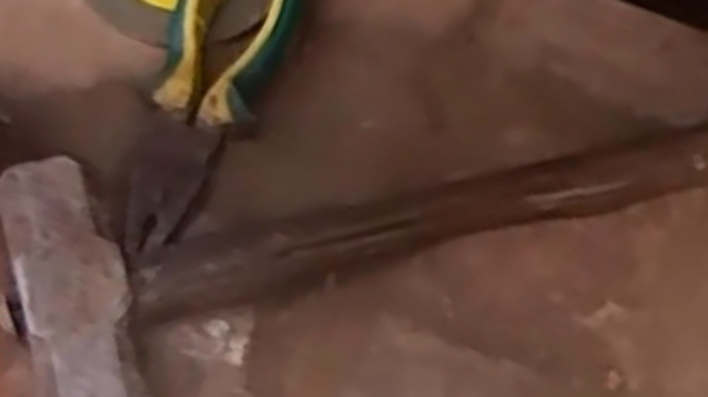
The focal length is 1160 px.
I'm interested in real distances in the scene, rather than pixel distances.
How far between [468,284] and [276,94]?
12.2 cm

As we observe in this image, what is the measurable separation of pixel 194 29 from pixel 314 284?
0.419 feet

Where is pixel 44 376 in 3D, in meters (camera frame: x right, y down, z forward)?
(-0.110, 0.063, 0.405)

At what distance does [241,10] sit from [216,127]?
0.077 metres

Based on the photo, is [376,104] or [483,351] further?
[376,104]

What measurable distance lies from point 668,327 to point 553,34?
0.486 feet

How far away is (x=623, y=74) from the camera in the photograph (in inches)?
21.31

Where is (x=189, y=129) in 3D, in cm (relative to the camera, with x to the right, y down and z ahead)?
(-7.0, -2.9, 49.1)

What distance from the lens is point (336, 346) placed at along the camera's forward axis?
46.5 centimetres

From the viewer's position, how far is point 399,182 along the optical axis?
497 mm

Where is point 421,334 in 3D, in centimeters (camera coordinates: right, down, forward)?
(2.7, 5.5, 46.6)

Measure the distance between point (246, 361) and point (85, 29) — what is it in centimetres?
17.7

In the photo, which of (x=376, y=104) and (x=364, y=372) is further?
(x=376, y=104)

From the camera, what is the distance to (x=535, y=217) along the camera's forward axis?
492 mm

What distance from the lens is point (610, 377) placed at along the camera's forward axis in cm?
46.6

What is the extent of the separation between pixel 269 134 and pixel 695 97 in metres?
0.195

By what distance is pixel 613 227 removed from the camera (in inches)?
19.57

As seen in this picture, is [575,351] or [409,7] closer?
[575,351]

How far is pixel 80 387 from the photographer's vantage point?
40.2 centimetres

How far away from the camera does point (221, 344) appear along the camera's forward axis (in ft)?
1.507

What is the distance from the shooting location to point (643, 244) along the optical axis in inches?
19.48
